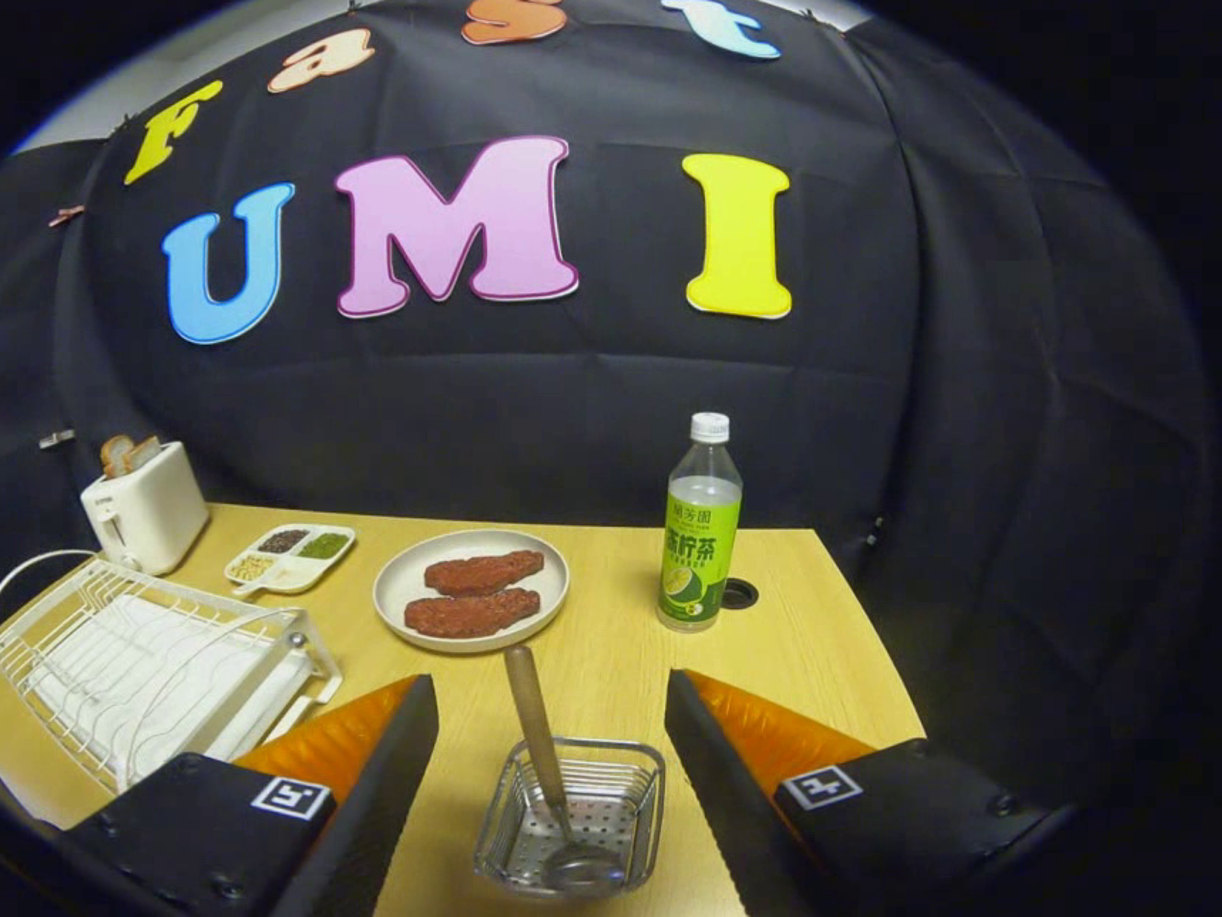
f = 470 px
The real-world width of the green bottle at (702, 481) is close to 55 millimeters.
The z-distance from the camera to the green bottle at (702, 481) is 335 millimeters.
